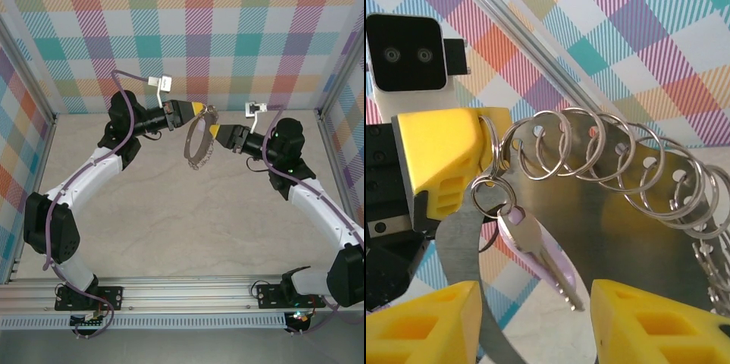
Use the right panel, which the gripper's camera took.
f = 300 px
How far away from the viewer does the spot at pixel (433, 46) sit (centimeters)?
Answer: 17.5 centimeters
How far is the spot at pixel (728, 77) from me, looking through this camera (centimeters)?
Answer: 51.5 centimeters
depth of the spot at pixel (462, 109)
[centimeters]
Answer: 10.8 centimeters
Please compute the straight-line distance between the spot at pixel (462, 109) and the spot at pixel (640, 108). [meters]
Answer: 0.692 meters
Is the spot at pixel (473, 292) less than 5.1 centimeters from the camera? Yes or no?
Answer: no
